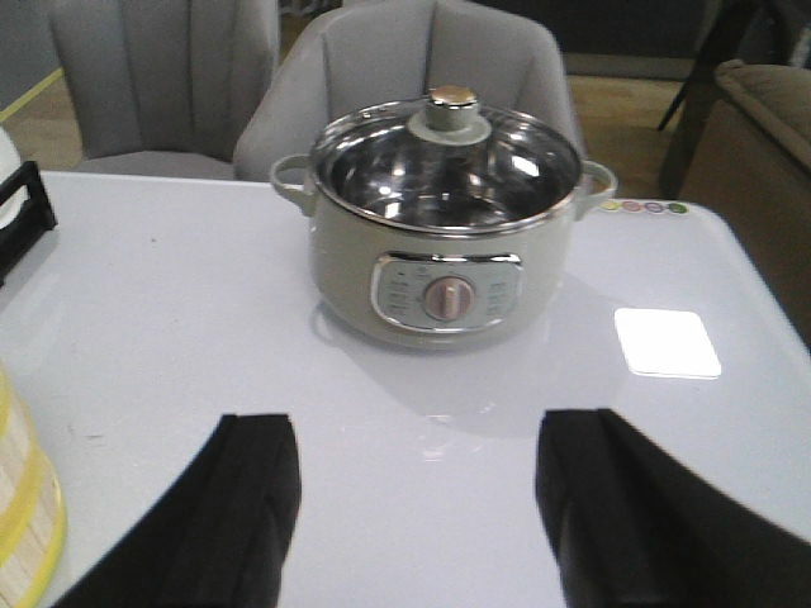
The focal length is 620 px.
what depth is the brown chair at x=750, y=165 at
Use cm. 135.4 cm.
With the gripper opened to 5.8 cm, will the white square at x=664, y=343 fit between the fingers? No.
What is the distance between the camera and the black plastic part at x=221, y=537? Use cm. 8.0 cm.
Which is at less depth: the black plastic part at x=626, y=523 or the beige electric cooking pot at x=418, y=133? The black plastic part.
